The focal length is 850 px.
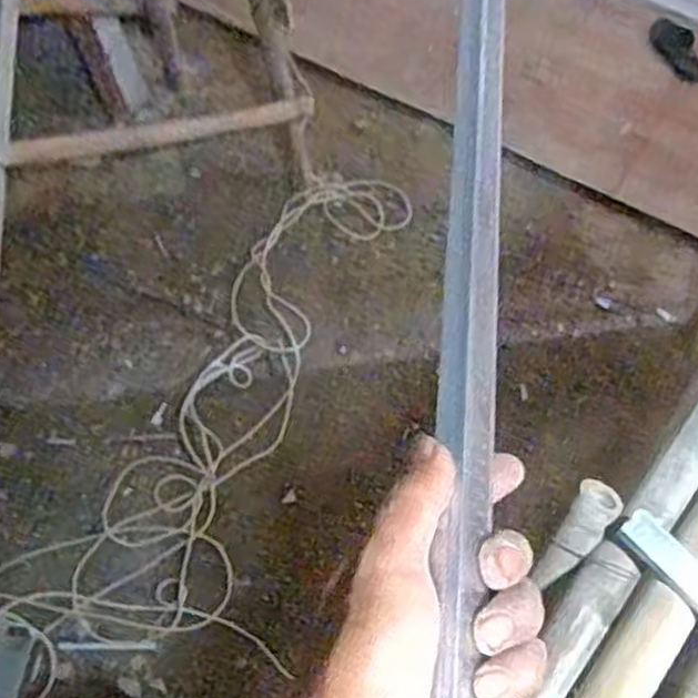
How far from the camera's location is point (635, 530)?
0.68m

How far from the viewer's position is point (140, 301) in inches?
114.47

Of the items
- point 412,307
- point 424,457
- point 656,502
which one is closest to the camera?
point 424,457

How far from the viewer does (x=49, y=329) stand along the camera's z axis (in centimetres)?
281.4

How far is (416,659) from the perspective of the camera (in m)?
0.26

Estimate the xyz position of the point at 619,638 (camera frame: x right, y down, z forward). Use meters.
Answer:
(0.225, 0.239, 0.651)

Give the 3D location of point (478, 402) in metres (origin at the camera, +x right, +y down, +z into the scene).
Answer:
(0.054, 0.023, 0.347)

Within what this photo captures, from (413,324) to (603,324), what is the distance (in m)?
0.62

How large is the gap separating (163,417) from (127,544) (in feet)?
1.36

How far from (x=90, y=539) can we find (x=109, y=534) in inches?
2.39

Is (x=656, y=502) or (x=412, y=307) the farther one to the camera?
(x=412, y=307)

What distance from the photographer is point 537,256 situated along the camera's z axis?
9.552 ft

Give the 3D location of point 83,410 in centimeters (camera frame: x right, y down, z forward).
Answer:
(-79.2, 20.8, 272.3)

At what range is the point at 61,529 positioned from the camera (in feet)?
8.37

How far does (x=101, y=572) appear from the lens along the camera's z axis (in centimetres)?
237.2

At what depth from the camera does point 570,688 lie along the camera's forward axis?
63.9 cm

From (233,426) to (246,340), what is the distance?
27.7 cm

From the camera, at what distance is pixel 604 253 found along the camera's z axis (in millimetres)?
2855

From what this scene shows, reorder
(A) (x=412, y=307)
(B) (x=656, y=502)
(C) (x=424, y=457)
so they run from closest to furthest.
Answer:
(C) (x=424, y=457) < (B) (x=656, y=502) < (A) (x=412, y=307)

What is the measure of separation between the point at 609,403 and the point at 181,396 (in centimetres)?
128.8

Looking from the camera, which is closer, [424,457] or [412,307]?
[424,457]

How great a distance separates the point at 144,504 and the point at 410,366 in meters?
0.90
